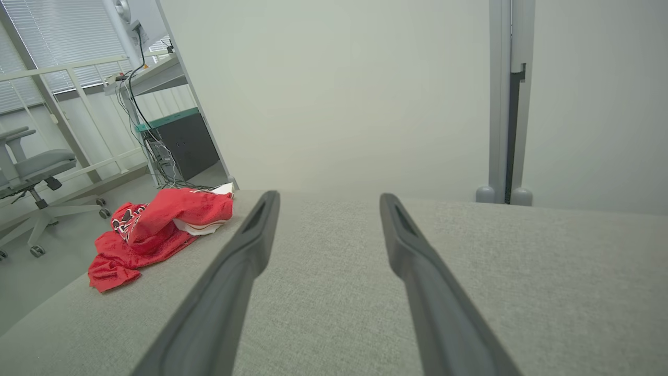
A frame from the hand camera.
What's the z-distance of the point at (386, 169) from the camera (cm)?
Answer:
70.5 centimetres
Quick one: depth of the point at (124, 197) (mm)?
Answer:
2065 millimetres
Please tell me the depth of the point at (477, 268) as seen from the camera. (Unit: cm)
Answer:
23.6 centimetres
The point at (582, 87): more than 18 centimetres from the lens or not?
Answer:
yep
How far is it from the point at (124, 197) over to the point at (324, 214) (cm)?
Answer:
238.4 centimetres
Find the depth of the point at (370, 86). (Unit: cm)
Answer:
62.1 centimetres
